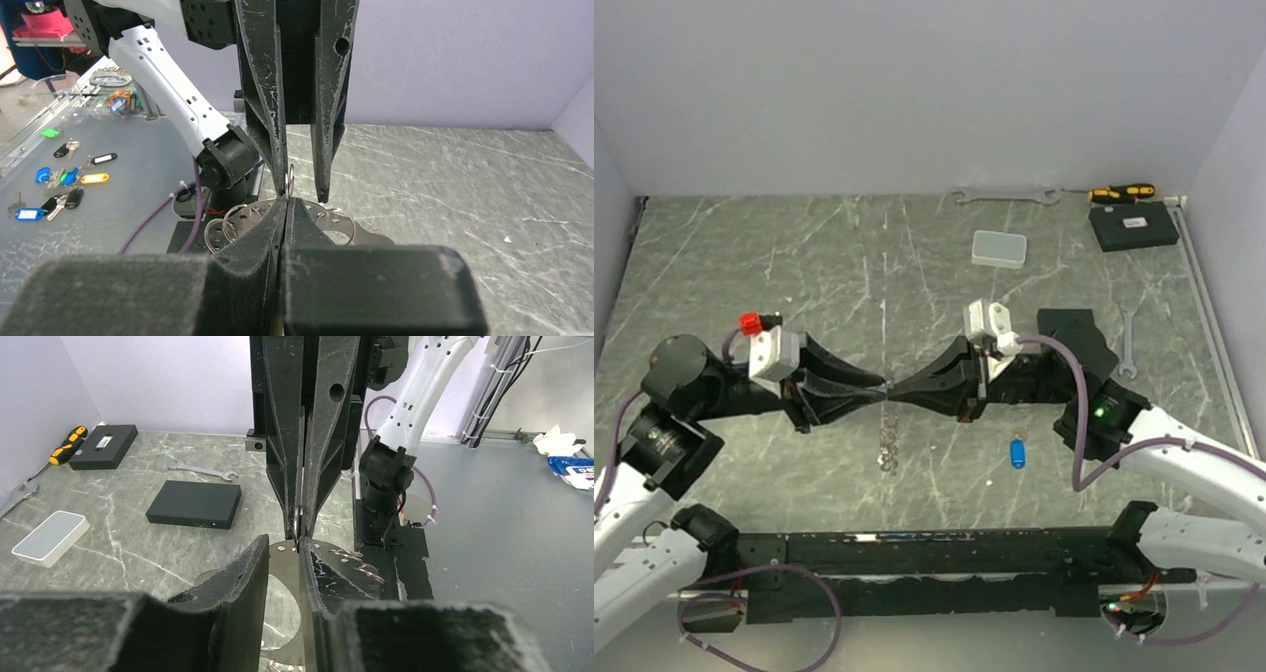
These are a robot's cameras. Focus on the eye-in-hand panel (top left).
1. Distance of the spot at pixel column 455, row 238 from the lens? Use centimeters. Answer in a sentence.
Measured from the camera, the spot at pixel column 455, row 238 is 51.0cm away.
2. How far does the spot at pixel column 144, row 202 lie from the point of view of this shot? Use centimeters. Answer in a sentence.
Measured from the camera, the spot at pixel column 144, row 202 is 54.7cm away.
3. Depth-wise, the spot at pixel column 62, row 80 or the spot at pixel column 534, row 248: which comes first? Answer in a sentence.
The nearer to the camera, of the spot at pixel column 62, row 80 and the spot at pixel column 534, row 248, is the spot at pixel column 534, row 248.
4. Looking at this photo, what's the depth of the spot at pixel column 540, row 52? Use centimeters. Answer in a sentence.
The depth at the spot at pixel column 540, row 52 is 64.8cm.
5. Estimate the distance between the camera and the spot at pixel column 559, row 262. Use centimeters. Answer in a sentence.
From where the picture was taken, the spot at pixel column 559, row 262 is about 48.1cm away.
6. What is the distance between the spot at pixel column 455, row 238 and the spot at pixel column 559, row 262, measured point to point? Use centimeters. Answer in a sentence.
distance from the spot at pixel column 455, row 238 to the spot at pixel column 559, row 262 is roughly 15.9cm
